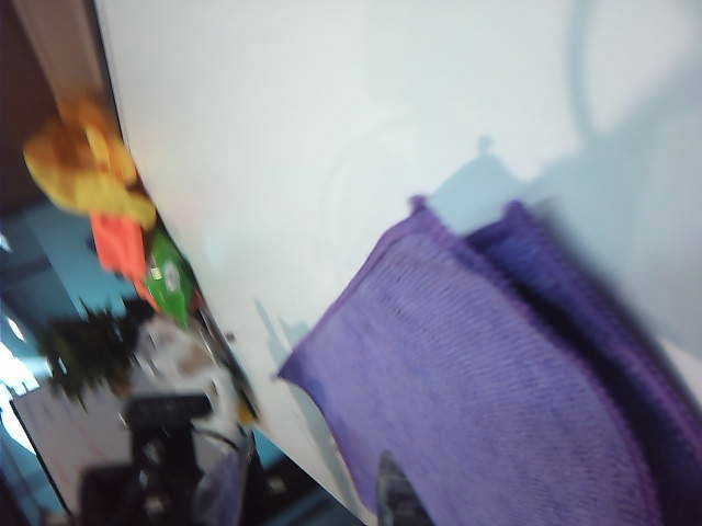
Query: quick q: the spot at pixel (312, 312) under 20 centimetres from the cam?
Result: nope
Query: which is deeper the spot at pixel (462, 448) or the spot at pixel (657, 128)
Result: the spot at pixel (462, 448)
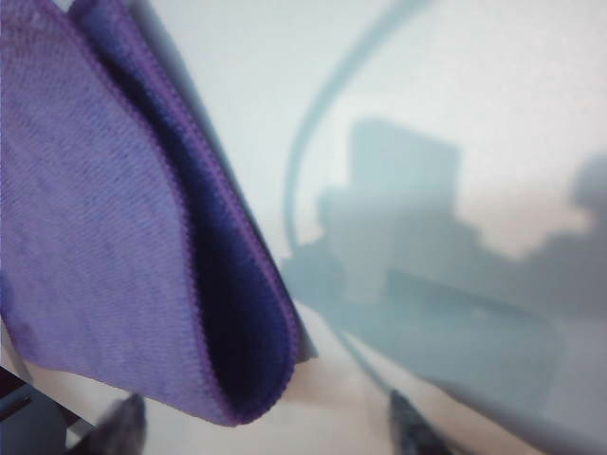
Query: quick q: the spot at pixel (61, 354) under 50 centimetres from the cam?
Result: yep
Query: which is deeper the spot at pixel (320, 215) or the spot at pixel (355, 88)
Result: the spot at pixel (320, 215)
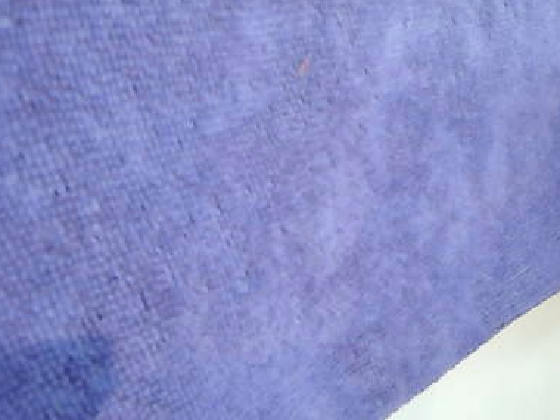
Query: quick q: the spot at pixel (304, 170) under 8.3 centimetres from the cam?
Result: nope
